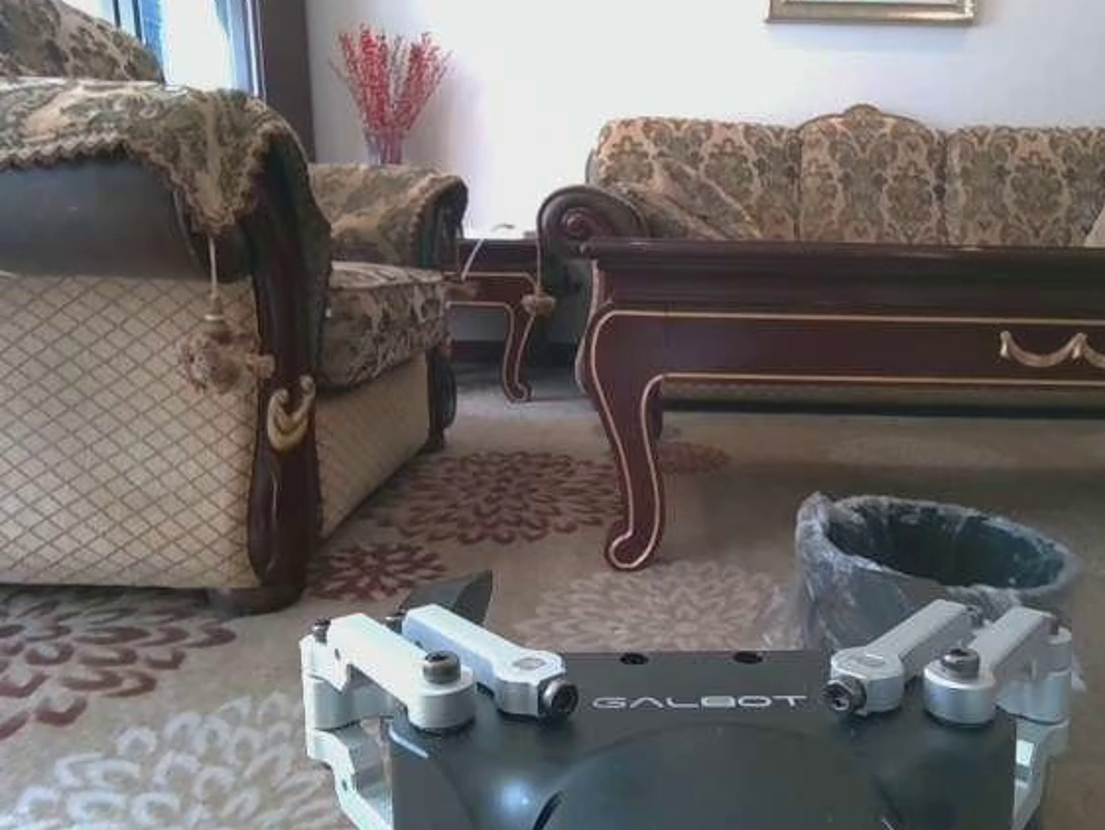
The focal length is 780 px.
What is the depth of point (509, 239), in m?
2.30
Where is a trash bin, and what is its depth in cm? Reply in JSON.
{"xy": [977, 554], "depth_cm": 72.8}
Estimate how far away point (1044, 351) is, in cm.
114.0
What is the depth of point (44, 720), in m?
0.81
